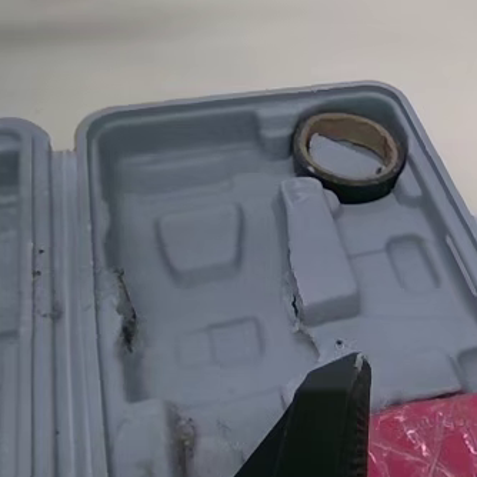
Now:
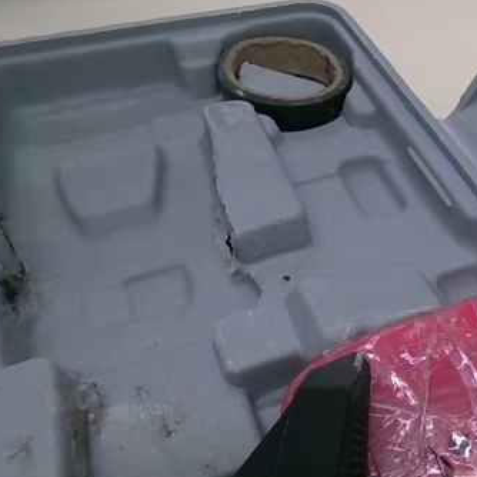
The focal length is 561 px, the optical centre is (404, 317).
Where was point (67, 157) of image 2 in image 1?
[165, 210]
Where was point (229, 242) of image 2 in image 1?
[294, 304]
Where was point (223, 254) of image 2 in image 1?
[289, 314]
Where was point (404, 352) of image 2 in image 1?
[425, 419]
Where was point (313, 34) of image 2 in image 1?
[375, 113]
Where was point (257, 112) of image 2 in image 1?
[324, 188]
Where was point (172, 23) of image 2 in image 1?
[258, 96]
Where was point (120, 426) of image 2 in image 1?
[209, 454]
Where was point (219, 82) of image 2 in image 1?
[292, 151]
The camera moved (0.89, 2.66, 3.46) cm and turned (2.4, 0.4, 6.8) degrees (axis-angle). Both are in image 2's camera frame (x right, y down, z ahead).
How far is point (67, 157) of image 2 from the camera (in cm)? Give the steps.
In image 1: (165, 210)
Lens distortion: small
Corrected for the turn = (165, 210) rotated by (-2.4, -0.4, -6.8) degrees = (152, 263)
Disparity in y = 263 − 157 = 106 px
Pixels from centre = 263 − 317 = -54 px
Depth = (focal length × move down − pixels from centre × move ahead) ÷ disparity = (561 × 2.66 − (-54) × 3.46) ÷ 106 = (1492.26 − (-186.84)) ÷ 106 = 1679.1 ÷ 106 = 15.8 cm
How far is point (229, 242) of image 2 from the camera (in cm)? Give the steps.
In image 1: (294, 304)
Lens distortion: small
Corrected for the turn = (294, 304) rotated by (-2.4, -0.4, -6.8) degrees = (291, 341)
Disparity in y = 341 − 242 = 99 px
Pixels from centre = 341 − 317 = 24 px
Depth = (focal length × move down − pixels from centre × move ahead) ÷ disparity = (561 × 2.66 − 24 × 3.46) ÷ 99 = (1492.26 − 83.04) ÷ 99 = 1409.22 ÷ 99 = 14.2 cm
